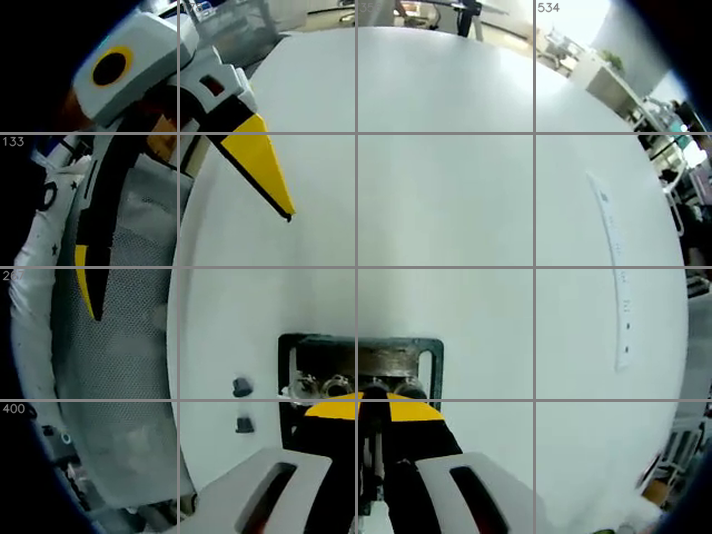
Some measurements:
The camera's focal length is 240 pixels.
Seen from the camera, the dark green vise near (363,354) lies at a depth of 14.2 cm.
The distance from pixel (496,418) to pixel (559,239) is 20.3 cm.
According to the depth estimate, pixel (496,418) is 17.1 cm from the camera.
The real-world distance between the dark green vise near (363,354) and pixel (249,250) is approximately 15.0 cm.
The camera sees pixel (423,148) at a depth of 22.2 cm.
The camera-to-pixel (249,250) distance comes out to 20.9 cm.
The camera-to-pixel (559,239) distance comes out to 19.9 cm.
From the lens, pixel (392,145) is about 22.4 cm away.
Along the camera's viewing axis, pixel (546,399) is 17.0 cm out.
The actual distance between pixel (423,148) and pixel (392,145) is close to 3.4 cm.
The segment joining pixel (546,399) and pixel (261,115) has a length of 49.3 cm.
